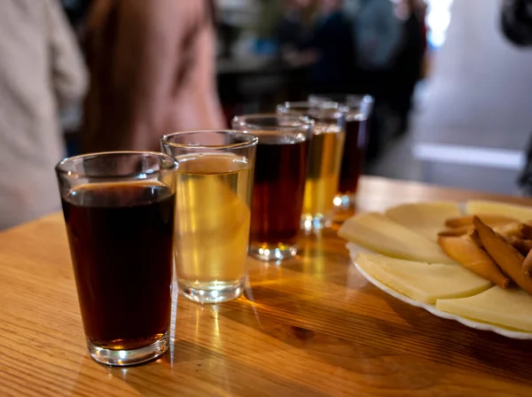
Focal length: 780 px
the glass of dark brown drink at column 121, row 249 span across: 5 cm
length of the glass of pale yellow drink at column 211, row 212: 10 cm
est. length of the glass of dark brown drink at column 121, row 249: 11 cm
est. distance the glass of pale yellow drink at column 211, row 212 to the glass rim at column 114, row 153: 7 cm
